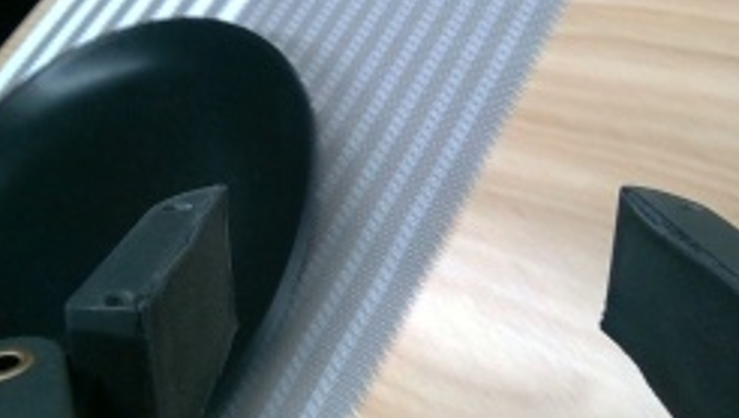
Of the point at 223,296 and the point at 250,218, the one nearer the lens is the point at 223,296.
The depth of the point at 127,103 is 28.8 cm.
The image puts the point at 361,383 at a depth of 19.5 cm.
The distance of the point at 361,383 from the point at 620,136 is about 10.9 cm.
